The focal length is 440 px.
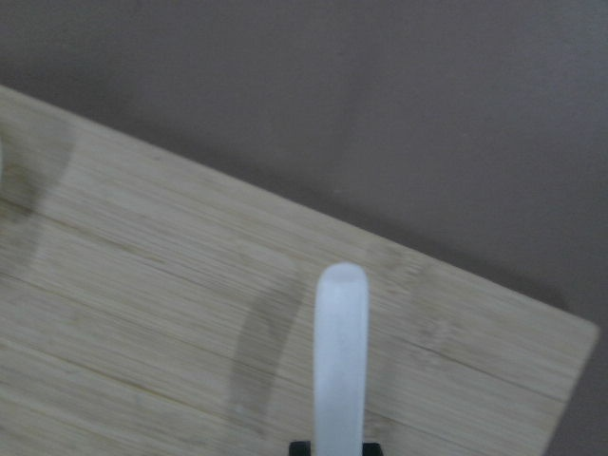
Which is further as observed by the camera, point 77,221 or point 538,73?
point 538,73

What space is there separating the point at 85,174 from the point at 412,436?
165 millimetres

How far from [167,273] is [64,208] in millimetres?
46

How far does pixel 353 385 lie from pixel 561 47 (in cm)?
16.8

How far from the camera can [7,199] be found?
165 millimetres

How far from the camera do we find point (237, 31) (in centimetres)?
18.2

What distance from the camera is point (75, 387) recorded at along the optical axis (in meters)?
0.170

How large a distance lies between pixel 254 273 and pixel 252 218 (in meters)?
0.021

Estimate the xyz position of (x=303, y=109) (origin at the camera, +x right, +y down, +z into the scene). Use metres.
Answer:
(0.000, -0.051, 0.185)

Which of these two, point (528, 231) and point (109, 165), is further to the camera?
point (528, 231)

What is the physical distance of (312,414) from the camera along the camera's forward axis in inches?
6.92

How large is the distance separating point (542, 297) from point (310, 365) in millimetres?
107

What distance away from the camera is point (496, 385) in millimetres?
180

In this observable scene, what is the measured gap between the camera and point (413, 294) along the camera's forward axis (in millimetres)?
177

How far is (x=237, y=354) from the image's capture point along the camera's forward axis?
173 millimetres

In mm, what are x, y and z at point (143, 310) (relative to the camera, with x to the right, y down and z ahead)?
(-62, 31, 170)

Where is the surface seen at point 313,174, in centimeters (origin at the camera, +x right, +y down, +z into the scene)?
(0.4, -2.4, 18.7)

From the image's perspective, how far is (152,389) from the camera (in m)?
0.172

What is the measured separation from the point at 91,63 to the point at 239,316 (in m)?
0.119

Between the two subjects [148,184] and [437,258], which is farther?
[437,258]

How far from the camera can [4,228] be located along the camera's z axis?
6.51 inches
